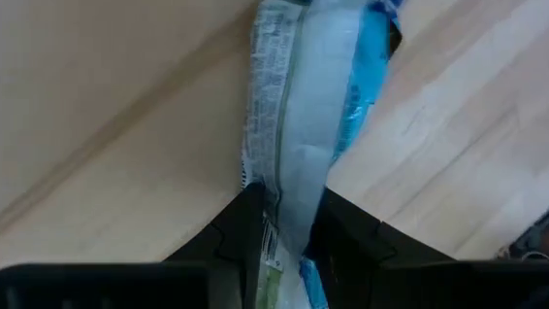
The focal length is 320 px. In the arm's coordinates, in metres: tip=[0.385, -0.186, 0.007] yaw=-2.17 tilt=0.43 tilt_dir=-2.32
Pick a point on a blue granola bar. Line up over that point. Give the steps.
Blue granola bar: at (304, 144)
Spot straight below the gripper: (264, 174)
Error right in the picture ≈ -0.004 m
Error up in the picture ≈ 0.027 m
Picture right, in the arm's axes = (cos(yaw), sin(yaw)) = (cos(-2.17), sin(-2.17)) = (-0.564, -0.826)
Picture up, in the arm's axes = (-sin(yaw), cos(yaw)) = (0.826, -0.564)
Move = error right · picture right + error up · picture up = -0.004 · (-0.564, -0.826) + 0.027 · (0.826, -0.564) = (0.025, -0.012) m
New position = tip + move = (0.385, -0.186) + (0.025, -0.012) = (0.410, -0.198) m
Length of the move = √(0.025² + (-0.012)²) = 0.028 m
Already lined up (within 0.02 m)? 0.028 ≥ 0.02, so no
